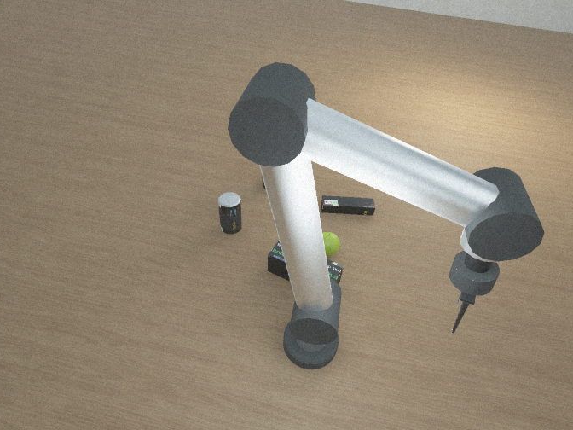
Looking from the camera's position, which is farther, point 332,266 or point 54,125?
point 54,125

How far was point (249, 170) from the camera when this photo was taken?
1.43m

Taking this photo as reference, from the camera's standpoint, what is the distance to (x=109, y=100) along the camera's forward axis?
176.1 cm

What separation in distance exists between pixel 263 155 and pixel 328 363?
584 millimetres

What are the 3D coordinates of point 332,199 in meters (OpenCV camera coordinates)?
(0.156, -0.054, 1.278)

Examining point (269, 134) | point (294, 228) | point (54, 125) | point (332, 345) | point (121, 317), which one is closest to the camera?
point (269, 134)

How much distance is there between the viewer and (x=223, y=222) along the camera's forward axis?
1153 millimetres

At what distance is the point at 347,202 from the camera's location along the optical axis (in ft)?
4.17

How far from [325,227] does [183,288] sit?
18.69 inches

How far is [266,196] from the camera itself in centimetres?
132.7

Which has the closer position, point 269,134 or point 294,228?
point 269,134

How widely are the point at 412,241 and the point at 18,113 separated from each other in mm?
1655

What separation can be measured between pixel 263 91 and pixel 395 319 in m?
0.75

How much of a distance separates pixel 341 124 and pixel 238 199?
65.9cm

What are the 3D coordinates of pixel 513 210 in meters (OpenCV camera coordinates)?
(0.318, -0.007, 0.515)

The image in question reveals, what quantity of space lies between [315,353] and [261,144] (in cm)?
56.8

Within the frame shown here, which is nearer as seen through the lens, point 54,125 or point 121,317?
point 121,317

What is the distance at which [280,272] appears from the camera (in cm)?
106.2

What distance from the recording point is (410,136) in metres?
1.68

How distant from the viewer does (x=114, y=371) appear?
0.87 m

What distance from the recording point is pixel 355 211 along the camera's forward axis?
1.27 metres

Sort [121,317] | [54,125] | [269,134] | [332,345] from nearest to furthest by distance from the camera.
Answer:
[269,134] < [332,345] < [121,317] < [54,125]

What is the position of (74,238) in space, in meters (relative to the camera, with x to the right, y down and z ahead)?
(-0.620, 0.069, 1.147)
